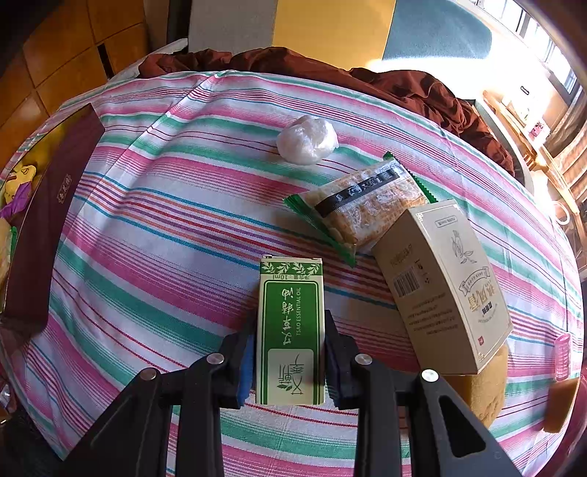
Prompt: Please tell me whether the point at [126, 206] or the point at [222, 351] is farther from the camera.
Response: the point at [126, 206]

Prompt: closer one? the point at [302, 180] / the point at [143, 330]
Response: the point at [143, 330]

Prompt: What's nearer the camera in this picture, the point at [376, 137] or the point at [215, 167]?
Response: the point at [215, 167]

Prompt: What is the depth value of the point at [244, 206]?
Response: ~6.0 inches

